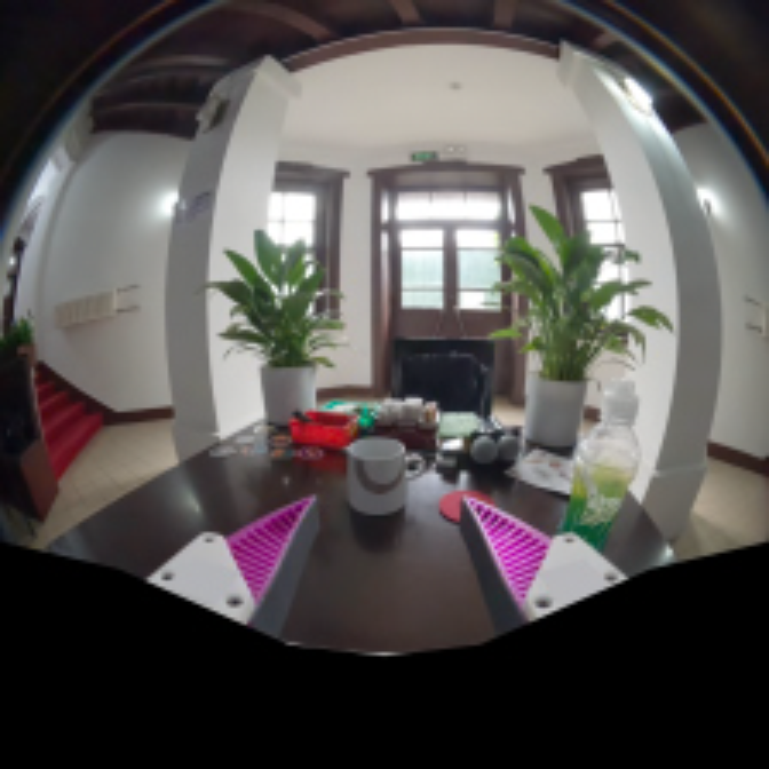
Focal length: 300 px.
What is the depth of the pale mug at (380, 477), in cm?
42.0
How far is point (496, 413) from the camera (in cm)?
318.5
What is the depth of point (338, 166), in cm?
307.8
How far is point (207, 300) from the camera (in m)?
1.196
